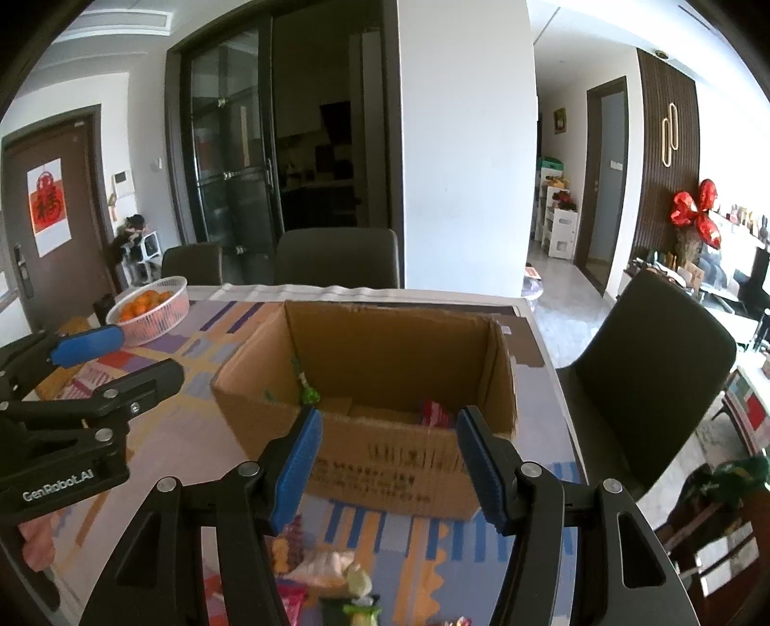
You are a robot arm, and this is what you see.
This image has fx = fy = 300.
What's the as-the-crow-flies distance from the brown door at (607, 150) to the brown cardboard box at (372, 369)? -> Roughly 142.7in.
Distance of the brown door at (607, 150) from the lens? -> Roughly 84.1in.
